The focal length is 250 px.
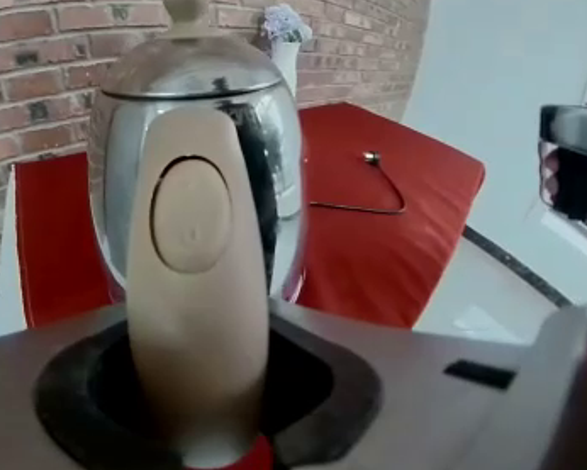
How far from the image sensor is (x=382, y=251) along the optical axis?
418 millimetres

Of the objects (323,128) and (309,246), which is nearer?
(309,246)

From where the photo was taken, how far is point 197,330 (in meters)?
0.07

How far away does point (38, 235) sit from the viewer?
246 millimetres

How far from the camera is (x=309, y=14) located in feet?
2.12

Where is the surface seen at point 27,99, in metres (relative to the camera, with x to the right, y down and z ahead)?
(-0.478, -0.232, 0.254)

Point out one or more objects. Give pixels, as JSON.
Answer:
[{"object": "shiny steel kettle", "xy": [201, 97]}]

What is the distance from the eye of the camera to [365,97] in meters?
1.22

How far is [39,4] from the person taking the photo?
16.7cm

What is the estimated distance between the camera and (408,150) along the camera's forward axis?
0.76 m

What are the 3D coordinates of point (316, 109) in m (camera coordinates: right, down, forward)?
(0.106, -0.448, 0.895)

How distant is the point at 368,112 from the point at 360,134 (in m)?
0.29

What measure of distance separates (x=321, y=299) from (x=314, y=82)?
81.7 centimetres

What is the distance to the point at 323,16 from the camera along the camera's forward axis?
2.266 ft

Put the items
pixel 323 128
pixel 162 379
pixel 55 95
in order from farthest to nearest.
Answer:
pixel 323 128 > pixel 55 95 > pixel 162 379

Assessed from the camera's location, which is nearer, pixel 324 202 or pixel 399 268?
pixel 399 268

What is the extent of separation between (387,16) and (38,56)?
1394 millimetres

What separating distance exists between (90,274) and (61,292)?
1.63 inches
